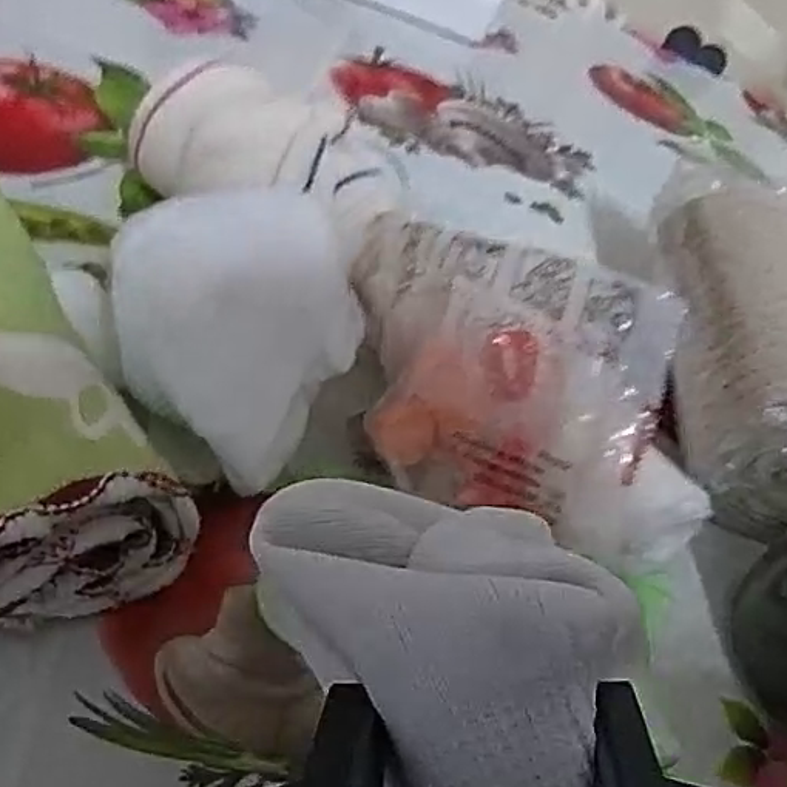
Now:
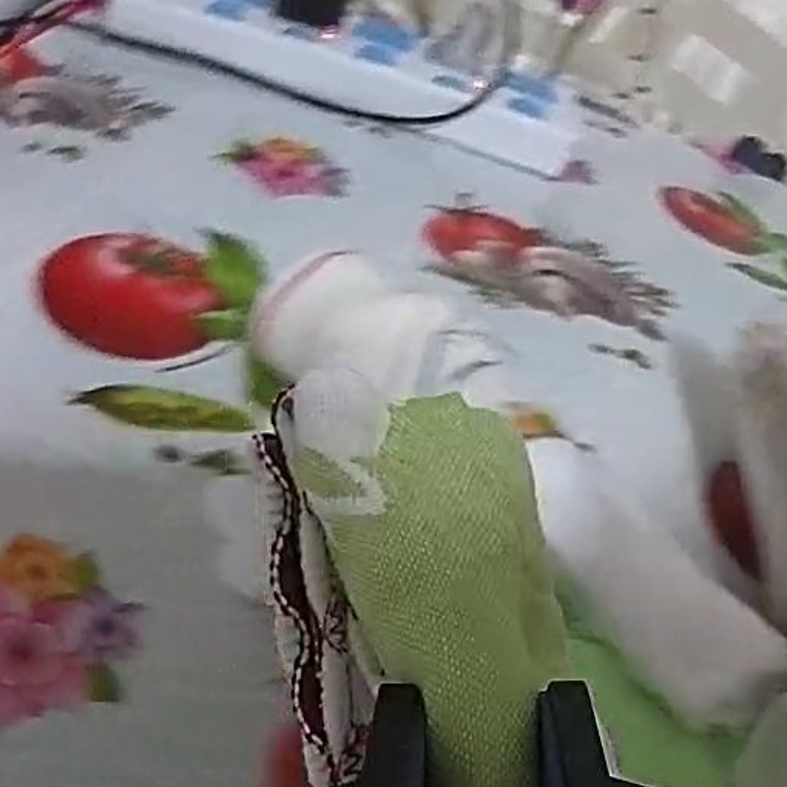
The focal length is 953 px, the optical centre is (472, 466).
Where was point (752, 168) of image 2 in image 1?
[687, 59]
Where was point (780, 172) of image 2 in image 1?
[716, 64]
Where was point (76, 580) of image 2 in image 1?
out of view
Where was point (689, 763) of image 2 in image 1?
hidden
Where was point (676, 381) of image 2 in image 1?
[589, 236]
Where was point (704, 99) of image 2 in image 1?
out of view
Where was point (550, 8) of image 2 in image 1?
out of view
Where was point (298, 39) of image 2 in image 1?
out of view
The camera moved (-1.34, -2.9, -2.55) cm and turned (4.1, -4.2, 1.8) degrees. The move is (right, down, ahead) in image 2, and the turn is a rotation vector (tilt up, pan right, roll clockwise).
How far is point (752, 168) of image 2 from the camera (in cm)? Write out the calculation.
Match in image 1: (687, 59)
Lens distortion: too large to triangulate
Depth by eye ≈ 61.4 cm
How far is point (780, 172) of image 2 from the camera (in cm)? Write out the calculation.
Match in image 1: (716, 64)
Lens distortion: too large to triangulate
Depth by eye ≈ 61.3 cm
